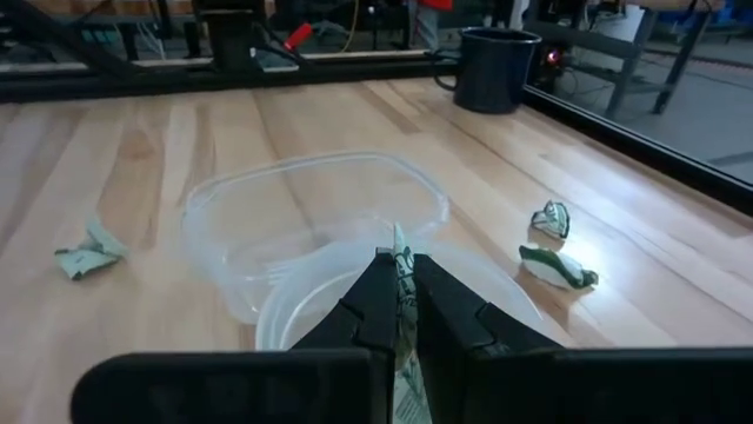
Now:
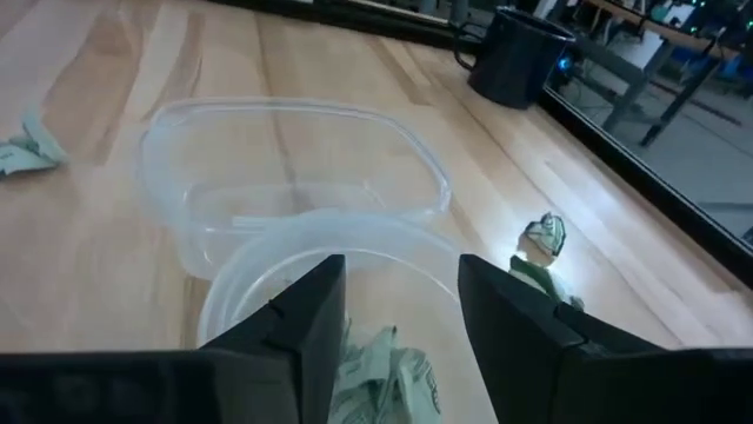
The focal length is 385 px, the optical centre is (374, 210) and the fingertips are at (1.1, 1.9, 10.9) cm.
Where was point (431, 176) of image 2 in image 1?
[428, 193]
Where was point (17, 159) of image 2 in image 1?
[88, 260]
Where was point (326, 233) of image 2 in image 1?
[344, 260]
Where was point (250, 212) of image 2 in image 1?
[279, 259]
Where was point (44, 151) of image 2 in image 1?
[106, 248]
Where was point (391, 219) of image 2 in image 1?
[396, 237]
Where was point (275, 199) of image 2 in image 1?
[299, 244]
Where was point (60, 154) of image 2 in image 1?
[120, 248]
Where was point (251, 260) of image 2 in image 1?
[285, 296]
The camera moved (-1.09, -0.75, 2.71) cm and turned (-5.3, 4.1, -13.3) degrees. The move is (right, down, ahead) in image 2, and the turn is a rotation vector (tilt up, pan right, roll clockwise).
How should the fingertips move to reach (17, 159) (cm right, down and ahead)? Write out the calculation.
Same point in image 1: (88, 260)
Lens distortion: small
Without the rotation = (88, 260) rotated by (5.3, -4.1, 13.3) degrees = (43, 152)
Disparity in x = 43 − 17 = 26 px
Pixels from centre = 43 − 374 = -331 px
Depth = (focal length × move right − pixels from centre × move ahead) / disparity = (385 × (-1.09) − (-331) × 2.71) / 26 = (-419.65 − (-897.01)) / 26 = 477.36 / 26 = 18.4 cm
Right of the camera ≈ -17.3 cm
Down from the camera ≈ -2.5 cm
Offset = (right, down, depth) − fingertips = (-17.3, -2.5, 18.4) − (1.1, 1.9, 10.9) = (-18.4, -4.4, 7.5) cm
Would closing now pinch that exact spot? no
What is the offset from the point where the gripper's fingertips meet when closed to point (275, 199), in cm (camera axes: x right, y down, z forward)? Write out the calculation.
Same point in image 1: (299, 244)
Lens distortion: small, but the parallax is too slight for a reliable depth
Depth by eye ≈ 22.7 cm
Right of the camera = (x − centre x) × depth / focal length = (275 − 374) × 22.7 / 385 = -5.8 cm
Down from the camera = (y − centre y) × depth / focal length = (199 − 210) × 22.7 / 385 = -0.6 cm
Offset = (right, down, depth) − fingertips = (-5.8, -0.6, 22.7) − (1.1, 1.9, 10.9) = (-6.9, -2.5, 11.8) cm
Would closing now pinch that exact spot? no
